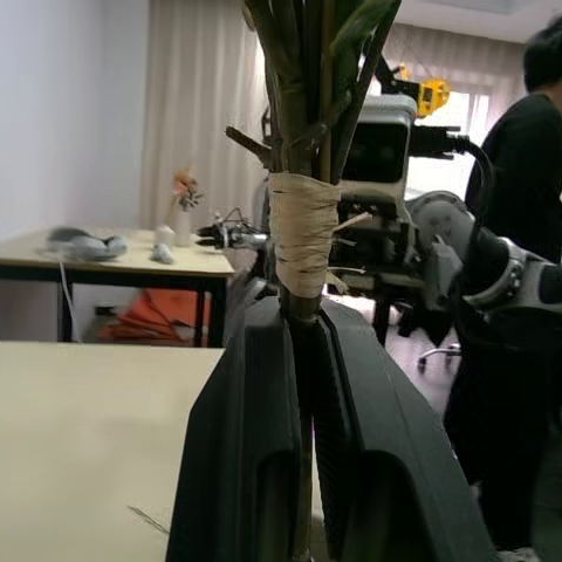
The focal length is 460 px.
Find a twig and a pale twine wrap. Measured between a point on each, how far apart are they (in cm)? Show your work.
Twig: pixel (337, 170), depth: about 7.9 cm
Pale twine wrap: pixel (303, 221), depth: about 7.9 cm
Offset in the image plane: about 1.1 cm
Depth offset = 7.9 - 7.9 = 0.0 cm
Total distance = sqrt(offset in the image plane^2 + depth offset^2) = sqrt(1.1^2 + 0.0^2) = 1.1 cm
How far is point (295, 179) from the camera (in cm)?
7.7
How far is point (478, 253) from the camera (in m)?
0.36
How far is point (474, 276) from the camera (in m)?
0.37
